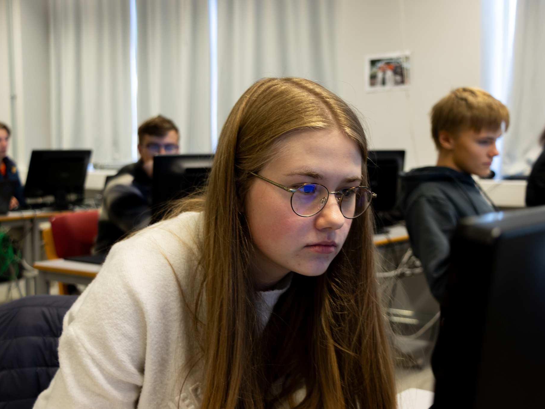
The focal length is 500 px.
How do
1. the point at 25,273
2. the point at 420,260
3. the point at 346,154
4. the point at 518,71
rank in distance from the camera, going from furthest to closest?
the point at 25,273, the point at 518,71, the point at 420,260, the point at 346,154

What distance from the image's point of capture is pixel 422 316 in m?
3.72

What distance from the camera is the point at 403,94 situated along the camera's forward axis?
370 centimetres

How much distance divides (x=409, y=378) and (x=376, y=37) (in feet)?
8.17

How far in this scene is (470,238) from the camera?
246 mm

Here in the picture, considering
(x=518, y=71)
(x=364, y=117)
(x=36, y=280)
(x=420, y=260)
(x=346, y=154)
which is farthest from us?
(x=518, y=71)

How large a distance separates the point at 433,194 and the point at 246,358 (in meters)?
1.25

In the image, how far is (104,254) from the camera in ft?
8.09

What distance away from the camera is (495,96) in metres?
3.46

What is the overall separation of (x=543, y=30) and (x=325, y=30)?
5.45ft

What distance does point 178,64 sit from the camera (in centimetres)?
511

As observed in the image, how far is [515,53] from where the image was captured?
11.0ft

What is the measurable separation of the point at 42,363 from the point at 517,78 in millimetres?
3392

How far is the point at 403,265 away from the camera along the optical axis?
3.41m

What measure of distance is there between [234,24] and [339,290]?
4.22 meters

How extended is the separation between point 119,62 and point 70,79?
81 centimetres

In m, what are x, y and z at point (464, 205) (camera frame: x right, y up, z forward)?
(0.72, 0.00, 1.86)

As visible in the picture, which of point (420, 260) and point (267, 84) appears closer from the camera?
point (267, 84)

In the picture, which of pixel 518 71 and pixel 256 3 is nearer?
pixel 518 71

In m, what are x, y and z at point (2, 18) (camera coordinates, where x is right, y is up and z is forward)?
(-3.27, 2.26, 6.02)

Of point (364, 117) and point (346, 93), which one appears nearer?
point (364, 117)

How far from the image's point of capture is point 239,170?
0.85m

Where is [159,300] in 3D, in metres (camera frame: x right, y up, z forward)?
(-0.18, -0.15, 0.79)
